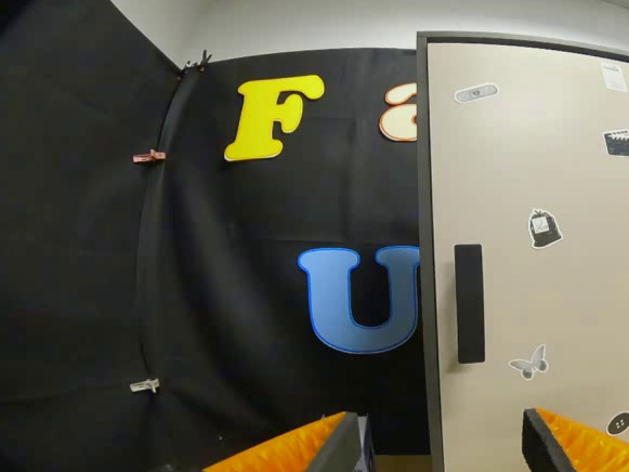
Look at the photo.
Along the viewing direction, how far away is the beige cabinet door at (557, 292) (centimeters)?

32.0 centimetres.

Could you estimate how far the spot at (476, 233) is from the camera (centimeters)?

36.2 centimetres.

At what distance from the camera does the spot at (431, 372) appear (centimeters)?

36.6 centimetres.

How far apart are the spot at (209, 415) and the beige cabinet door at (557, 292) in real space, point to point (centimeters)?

99.7 centimetres.

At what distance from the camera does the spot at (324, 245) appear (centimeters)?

88.1 centimetres.

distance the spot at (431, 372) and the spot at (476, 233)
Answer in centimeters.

19.9 centimetres.

